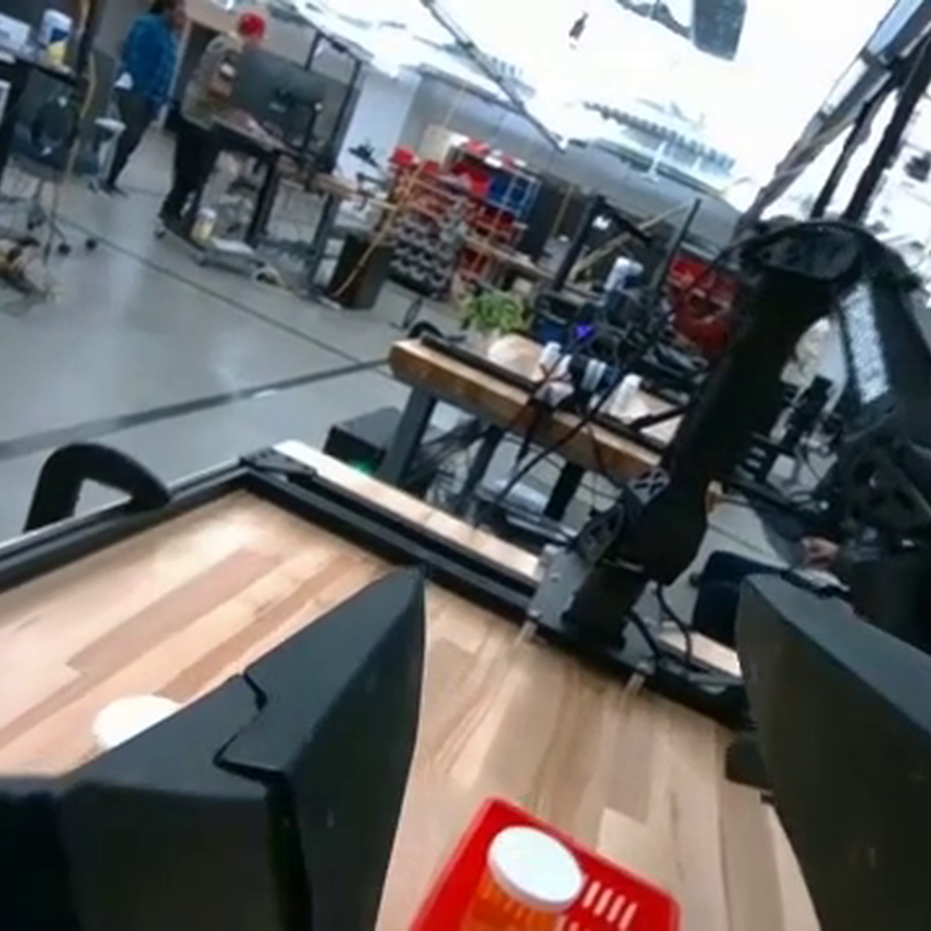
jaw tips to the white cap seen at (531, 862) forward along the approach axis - 21.2 cm.
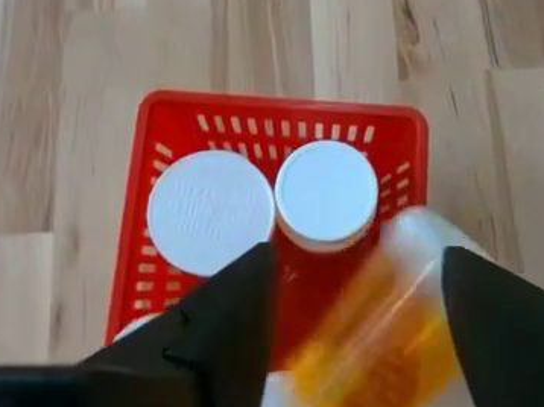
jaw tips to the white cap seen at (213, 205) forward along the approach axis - 6.5 cm.
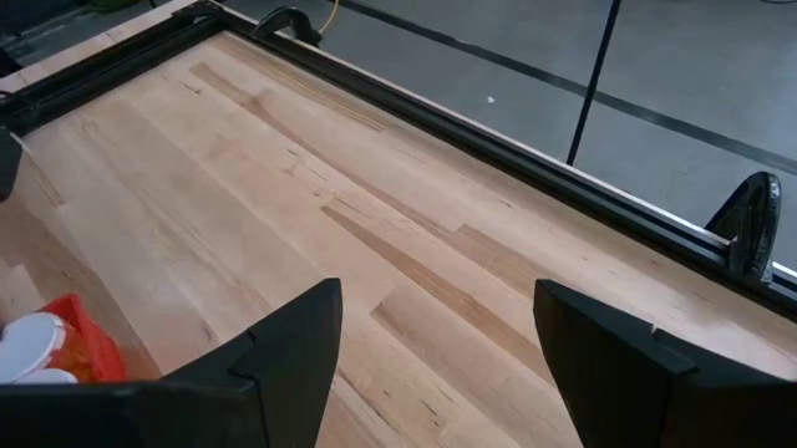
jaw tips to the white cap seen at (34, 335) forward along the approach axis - 11.5 cm.
